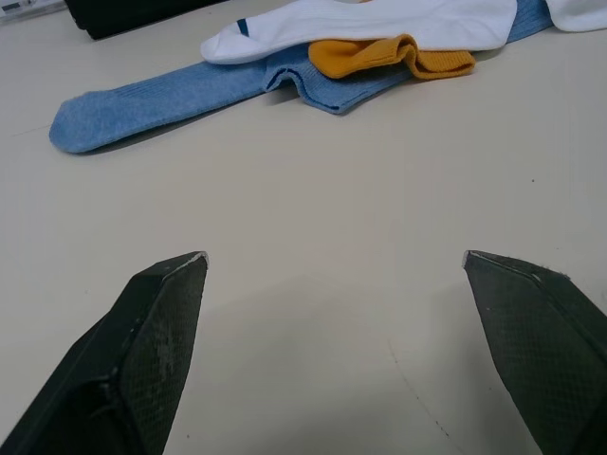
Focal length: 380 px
From the camera, how far is the blue sock seen at x=162, y=100 in centimeters? Leave out the unit. Answer: 24.9
Can you see whether pixel x=91, y=182 or pixel x=424, y=354 is farther from the camera? Answer: pixel x=91, y=182
Is pixel x=109, y=134 out past 10 cm from the camera? Answer yes or no. Answer: Yes.
Camera-to-pixel x=309, y=303 range in centimeters? Leave out the unit. Answer: 12.6
Range to pixel x=314, y=355 in centimeters? Leave out the unit. Answer: 11.3
